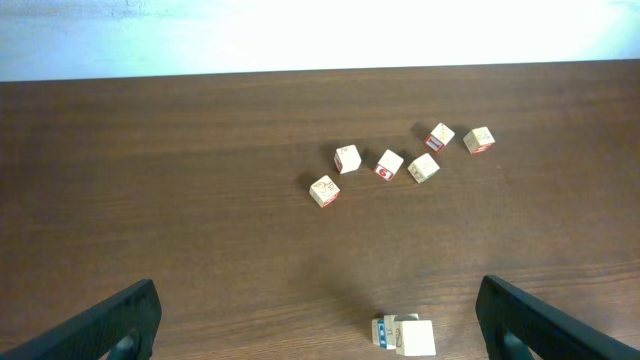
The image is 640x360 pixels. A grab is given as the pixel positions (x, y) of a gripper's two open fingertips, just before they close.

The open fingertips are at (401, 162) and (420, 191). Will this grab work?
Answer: No

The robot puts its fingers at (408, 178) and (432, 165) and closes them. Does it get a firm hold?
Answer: Yes

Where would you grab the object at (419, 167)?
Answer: [[410, 157], [430, 186]]

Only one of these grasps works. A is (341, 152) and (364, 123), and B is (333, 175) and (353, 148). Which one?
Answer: B

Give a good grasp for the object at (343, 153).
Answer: [[339, 145], [342, 181]]

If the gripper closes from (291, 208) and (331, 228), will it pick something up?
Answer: No

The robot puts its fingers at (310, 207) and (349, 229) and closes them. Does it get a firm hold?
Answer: No

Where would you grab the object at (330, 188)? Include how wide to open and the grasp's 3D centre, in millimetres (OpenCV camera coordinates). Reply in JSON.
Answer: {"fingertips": [[303, 186], [342, 204]], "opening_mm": 65, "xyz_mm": [3, 22, 483]}

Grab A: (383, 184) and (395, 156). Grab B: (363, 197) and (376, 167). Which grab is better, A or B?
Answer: A

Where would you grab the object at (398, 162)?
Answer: [[372, 160], [400, 176]]

